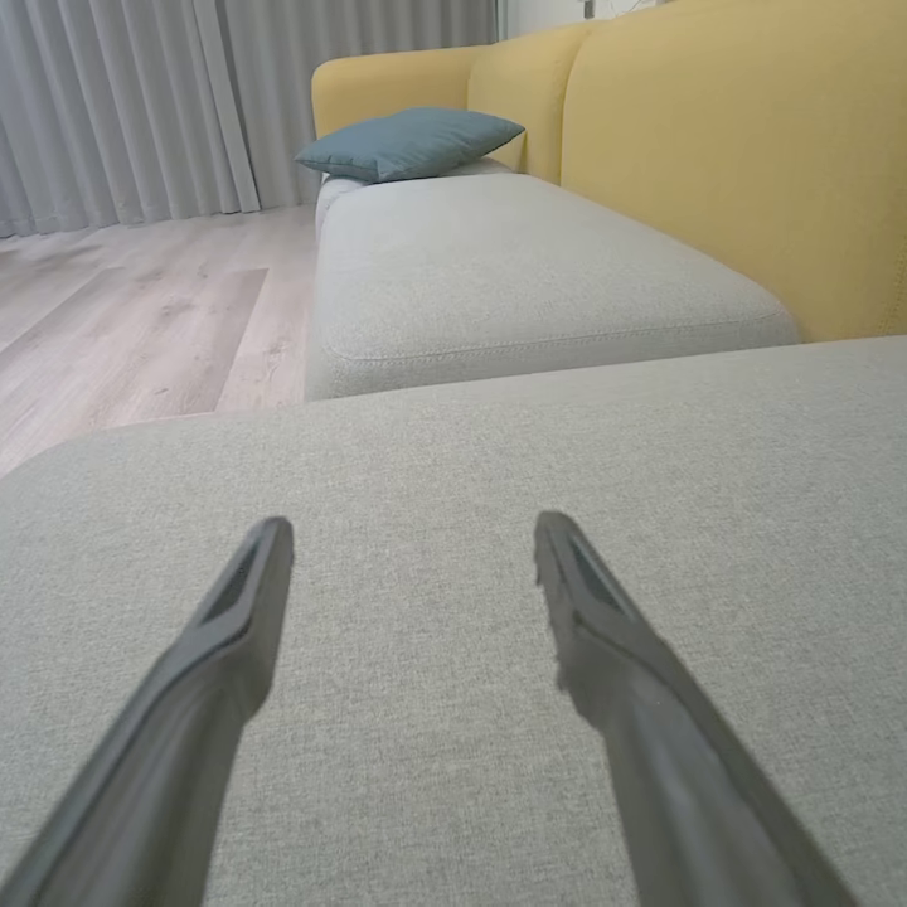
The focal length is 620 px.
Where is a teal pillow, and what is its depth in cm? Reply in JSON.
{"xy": [418, 142], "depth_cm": 157.7}
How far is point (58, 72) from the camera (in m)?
3.051
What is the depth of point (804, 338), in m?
0.727
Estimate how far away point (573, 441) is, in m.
0.378
